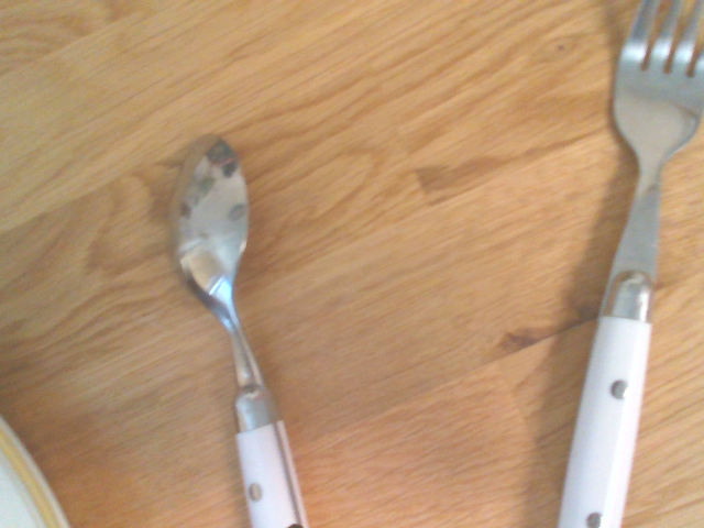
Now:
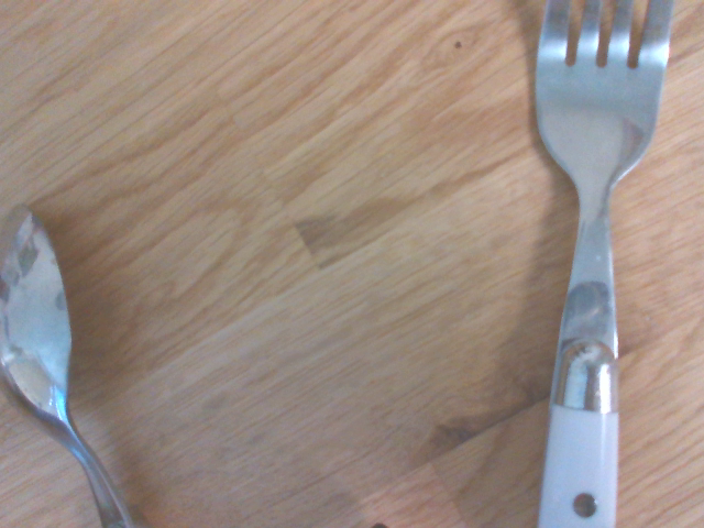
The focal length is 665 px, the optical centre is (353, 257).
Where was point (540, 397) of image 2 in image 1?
[589, 317]
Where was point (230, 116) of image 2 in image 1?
[374, 84]
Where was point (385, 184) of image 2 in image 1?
[488, 146]
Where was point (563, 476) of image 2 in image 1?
[605, 371]
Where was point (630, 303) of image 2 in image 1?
[671, 254]
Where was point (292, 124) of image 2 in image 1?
[421, 94]
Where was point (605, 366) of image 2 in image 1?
[645, 289]
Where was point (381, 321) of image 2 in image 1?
[472, 249]
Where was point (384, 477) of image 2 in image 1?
[462, 367]
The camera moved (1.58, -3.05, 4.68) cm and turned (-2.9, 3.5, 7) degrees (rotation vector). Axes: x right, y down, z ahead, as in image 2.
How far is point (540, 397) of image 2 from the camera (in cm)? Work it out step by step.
Match in image 1: (589, 317)
Lens distortion: small
Corrected for the turn = (589, 317) rotated by (2.9, -3.5, -7) degrees = (547, 256)
Parallax in y = 256 - 397 = -141 px
Pixels from centre = 256 - 257 = -1 px
Depth = (focal length · move down - pixels from centre · move ahead) / parallax = (665 · (-3.05) - (-1) · 4.68) / (-141) = (-2028.25 - (-4.68)) / (-141) = -2023.57 / (-141) = 14.4 cm
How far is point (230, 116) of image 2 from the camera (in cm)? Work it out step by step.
Match in image 1: (374, 84)
Lens distortion: small
Corrected for the turn = (374, 84) rotated by (2.9, -3.5, -7) degrees = (310, 49)
Parallax in x = 310 - 230 = 80 px
Pixels from centre = 310 - 353 = -43 px
Depth = (focal length · move right - pixels from centre · move ahead) / parallax = (665 · 1.58 - (-43) · 4.68) / 80 = (1050.7 - (-201.24)) / 80 = 1251.94 / 80 = 15.6 cm
